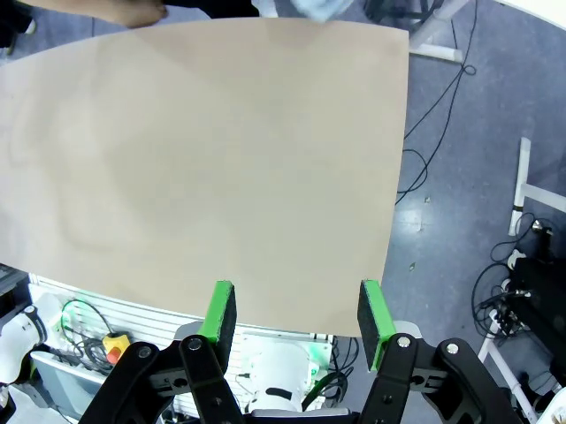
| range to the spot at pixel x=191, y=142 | 56 cm |
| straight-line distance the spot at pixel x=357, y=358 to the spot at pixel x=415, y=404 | 57 cm |
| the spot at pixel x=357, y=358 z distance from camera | 168 cm |
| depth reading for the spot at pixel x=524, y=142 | 126 cm |
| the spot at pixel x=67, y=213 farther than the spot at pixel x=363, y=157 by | 10 cm |
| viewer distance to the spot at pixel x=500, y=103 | 126 cm |
